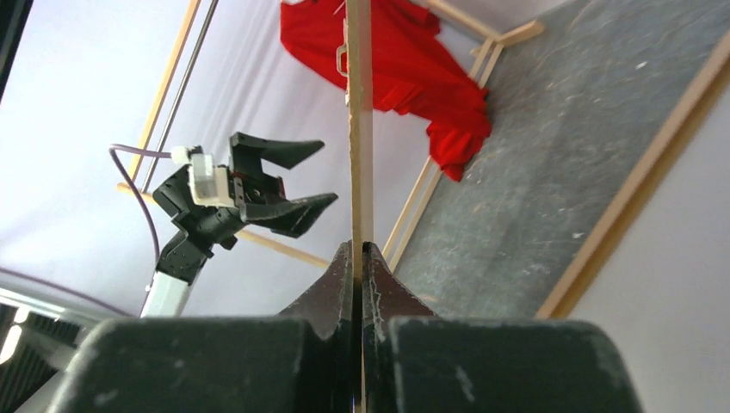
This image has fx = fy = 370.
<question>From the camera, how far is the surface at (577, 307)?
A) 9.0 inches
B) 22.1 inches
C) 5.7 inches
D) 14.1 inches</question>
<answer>D</answer>
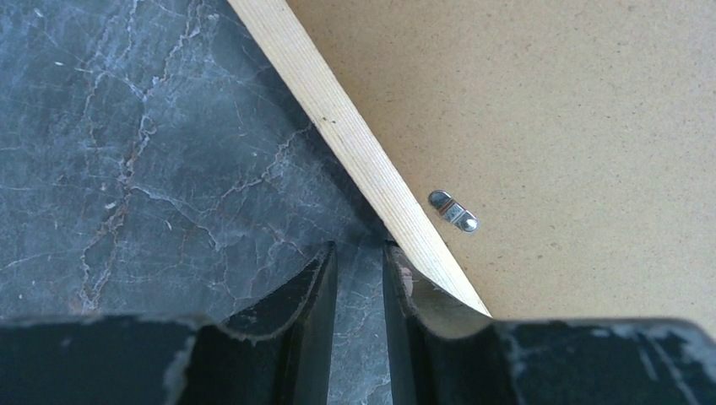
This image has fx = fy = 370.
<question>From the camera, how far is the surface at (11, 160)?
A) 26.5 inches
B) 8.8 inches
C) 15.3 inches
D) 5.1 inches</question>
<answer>D</answer>
